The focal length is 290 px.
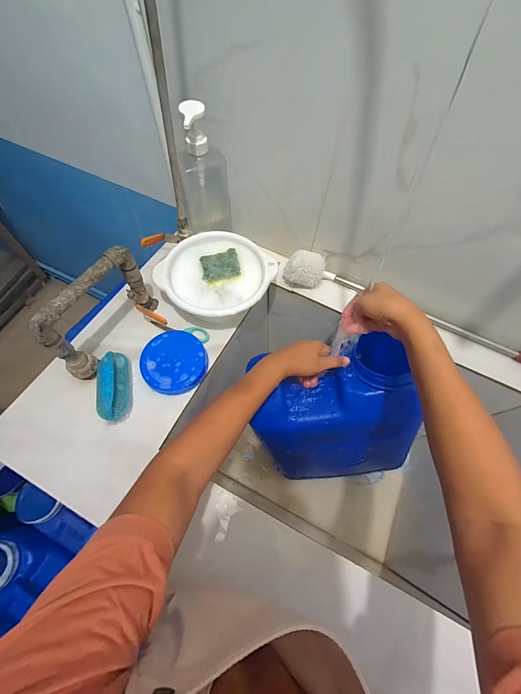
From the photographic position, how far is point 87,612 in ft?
0.605

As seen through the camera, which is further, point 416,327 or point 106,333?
point 106,333

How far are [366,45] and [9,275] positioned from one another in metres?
1.864

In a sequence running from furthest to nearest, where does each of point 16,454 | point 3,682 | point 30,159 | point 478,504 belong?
point 30,159 > point 16,454 > point 478,504 > point 3,682

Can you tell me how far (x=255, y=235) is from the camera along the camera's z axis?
65.9 cm

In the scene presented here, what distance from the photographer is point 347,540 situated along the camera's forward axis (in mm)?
805

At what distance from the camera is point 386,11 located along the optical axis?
32.3 cm

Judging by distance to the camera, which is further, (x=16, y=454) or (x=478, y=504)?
(x=16, y=454)

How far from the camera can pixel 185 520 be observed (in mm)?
292

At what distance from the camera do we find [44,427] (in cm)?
55.7

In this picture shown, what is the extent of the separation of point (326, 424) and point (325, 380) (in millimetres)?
77

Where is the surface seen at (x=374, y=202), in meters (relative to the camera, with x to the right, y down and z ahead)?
(0.195, -0.248, 0.492)

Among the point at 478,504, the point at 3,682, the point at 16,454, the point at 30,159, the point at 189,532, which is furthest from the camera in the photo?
the point at 30,159

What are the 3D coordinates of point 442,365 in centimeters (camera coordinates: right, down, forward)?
(20.0, 2.0, 31.7)

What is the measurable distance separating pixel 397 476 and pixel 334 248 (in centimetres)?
68.5

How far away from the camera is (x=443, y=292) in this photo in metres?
0.562

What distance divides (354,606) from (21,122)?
144.3 centimetres

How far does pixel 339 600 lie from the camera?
407 millimetres

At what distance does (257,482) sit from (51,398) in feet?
1.863

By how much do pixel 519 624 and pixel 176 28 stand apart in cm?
76.0

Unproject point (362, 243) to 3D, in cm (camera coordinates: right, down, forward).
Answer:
(19.7, -20.2, 56.0)

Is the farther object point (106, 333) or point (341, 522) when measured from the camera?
point (341, 522)

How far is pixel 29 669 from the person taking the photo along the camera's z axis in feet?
0.501
